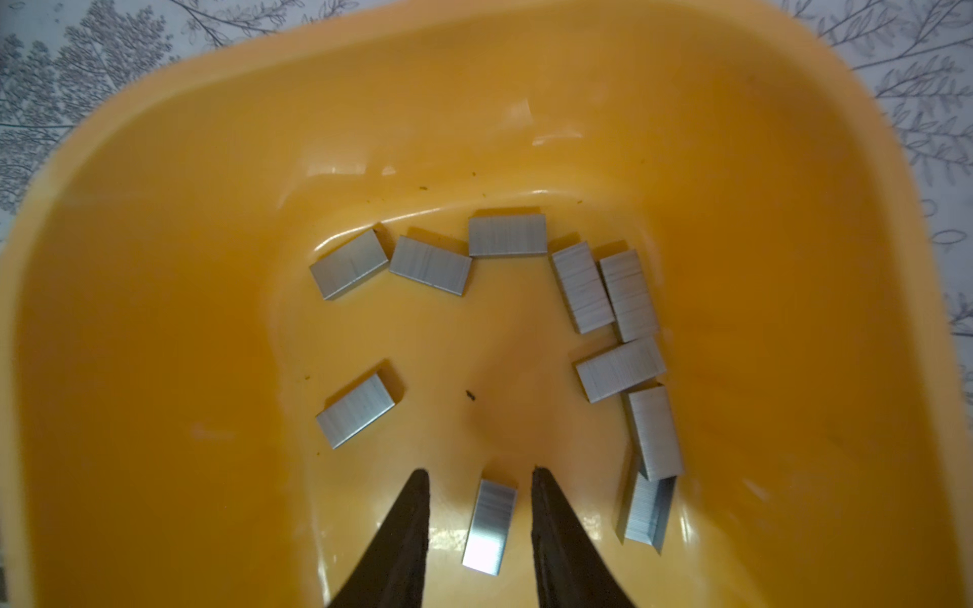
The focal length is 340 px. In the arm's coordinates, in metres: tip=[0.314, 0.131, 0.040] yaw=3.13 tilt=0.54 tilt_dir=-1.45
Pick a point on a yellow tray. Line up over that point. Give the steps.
Yellow tray: pixel (157, 252)
Spot straight below the gripper: (482, 456)
Error right in the picture ≈ -0.075 m
Error up in the picture ≈ 0.060 m
Picture right, in the arm's axes = (cos(yaw), sin(yaw)) = (cos(3.13), sin(3.13)) = (-1.000, 0.012)
Picture up, in the arm's axes = (-sin(yaw), cos(yaw)) = (-0.012, -1.000)
Move = error right × picture right + error up × picture up = -0.075 × (-1.000, 0.012) + 0.060 × (-0.012, -1.000) = (0.074, -0.061) m
Goal = tip + move = (0.314, 0.131) + (0.074, -0.061) = (0.388, 0.070) m
Length of the move = √(0.074² + (-0.061)²) = 0.096 m
Already lined up (within 0.02 m)? 0.096 ≥ 0.02, so no
